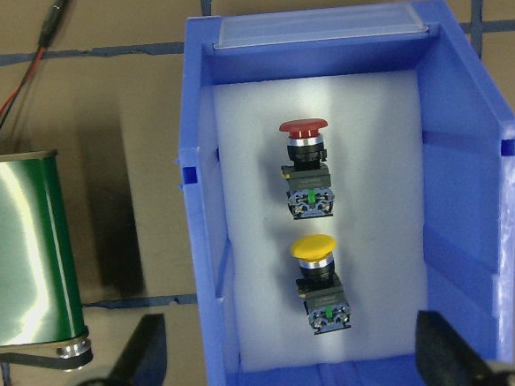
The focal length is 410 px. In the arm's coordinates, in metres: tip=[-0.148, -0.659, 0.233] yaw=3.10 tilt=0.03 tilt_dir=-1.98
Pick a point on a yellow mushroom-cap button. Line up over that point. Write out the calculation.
Yellow mushroom-cap button: at (312, 248)
Where the gripper would land: (269, 220)
Offset right in the image ~ 0.035 m
Offset up in the image ~ -0.020 m
Image right, in the arm's axes = (cos(yaw), sin(yaw)) = (cos(3.10), sin(3.10)) = (-0.999, 0.042)
Image up, in the arm's axes = (-sin(yaw), cos(yaw)) = (-0.042, -0.999)
Move = offset right * image right + offset up * image up = 0.035 * (-0.999, 0.042) + (-0.020) * (-0.042, -0.999) = (-0.034, 0.021) m
New position = tip + move = (-0.148, -0.659) + (-0.034, 0.021) = (-0.182, -0.638) m
Distance to move = sqrt((-0.034)**2 + 0.021**2) = 0.040 m
Already lined up (within 0.02 m)? 0.040 >= 0.02, so no
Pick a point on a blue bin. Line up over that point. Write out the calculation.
Blue bin: at (469, 124)
Where the gripper would land: (269, 220)
Offset right in the image ~ 0.136 m
Offset up in the image ~ 0.078 m
Image right, in the arm's axes = (cos(yaw), sin(yaw)) = (cos(3.10), sin(3.10)) = (-0.999, 0.042)
Image up, in the arm's axes = (-sin(yaw), cos(yaw)) = (-0.042, -0.999)
Move = offset right * image right + offset up * image up = 0.136 * (-0.999, 0.042) + 0.078 * (-0.042, -0.999) = (-0.139, -0.072) m
New position = tip + move = (-0.148, -0.659) + (-0.139, -0.072) = (-0.287, -0.731) m
Distance to move = sqrt((-0.139)**2 + (-0.072)**2) = 0.157 m
Already lined up (within 0.02 m)? 0.157 >= 0.02, so no
